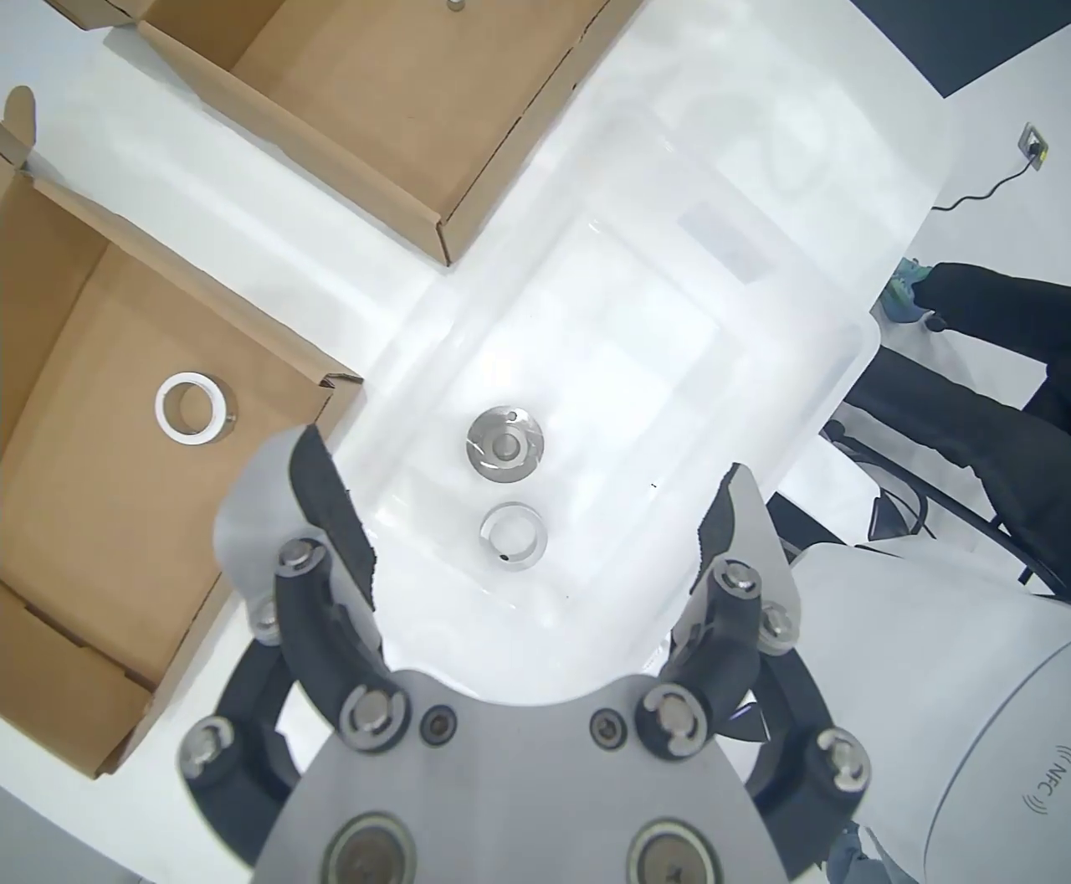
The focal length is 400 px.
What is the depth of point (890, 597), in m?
0.284
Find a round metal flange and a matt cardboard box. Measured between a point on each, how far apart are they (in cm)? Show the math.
Round metal flange: pixel (504, 446), depth ≈ 27.8 cm
Matt cardboard box: pixel (113, 588), depth ≈ 28.2 cm
Offset across the image ≈ 31.7 cm
Depth offset = 28.2 - 27.8 = 0.4 cm
Distance = √(offset across the image² + depth offset²) = √(31.7² + 0.4²) = 31.7 cm
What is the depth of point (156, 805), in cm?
30.1
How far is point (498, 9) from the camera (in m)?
0.261
